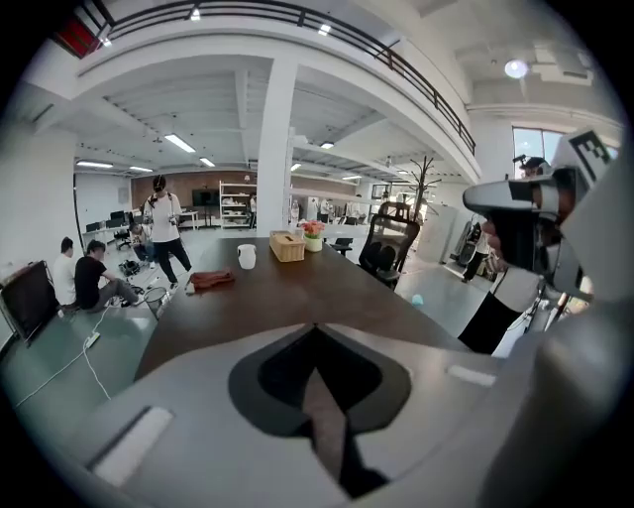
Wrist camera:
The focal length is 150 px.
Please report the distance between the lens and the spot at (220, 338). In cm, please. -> 28.2 centimetres
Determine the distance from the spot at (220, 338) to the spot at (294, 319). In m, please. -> 0.190 metres
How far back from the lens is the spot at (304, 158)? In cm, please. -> 152.7 centimetres
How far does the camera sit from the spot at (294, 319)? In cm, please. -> 38.0 centimetres
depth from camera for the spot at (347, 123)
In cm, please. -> 203.6 centimetres
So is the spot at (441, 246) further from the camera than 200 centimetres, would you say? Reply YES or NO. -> YES
